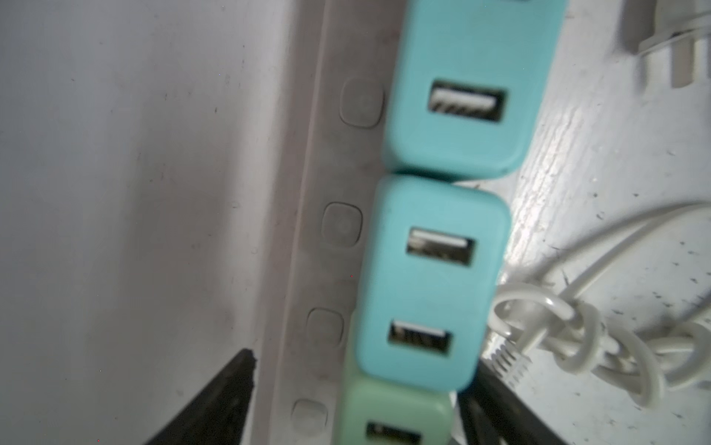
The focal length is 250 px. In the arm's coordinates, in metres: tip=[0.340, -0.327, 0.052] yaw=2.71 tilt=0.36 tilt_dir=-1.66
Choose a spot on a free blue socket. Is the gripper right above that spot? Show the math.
Free blue socket: at (440, 226)
Spot straight below the gripper: (354, 344)
Offset right in the image ≈ 0.022 m
Offset up in the image ≈ 0.054 m
Image right, in the arm's axes = (cos(yaw), sin(yaw)) = (cos(2.71), sin(2.71)) = (-0.908, 0.418)
Image up, in the arm's axes = (-sin(yaw), cos(yaw)) = (-0.418, -0.908)
Move = offset right * image right + offset up * image up = 0.022 * (-0.908, 0.418) + 0.054 * (-0.418, -0.908) = (-0.043, -0.040) m
Target = tip + move = (0.340, -0.327) + (-0.043, -0.040) = (0.297, -0.367) m
Distance to move = sqrt((-0.043)^2 + (-0.040)^2) = 0.059 m
Lined up (within 0.02 m)? 0.059 >= 0.02, so no
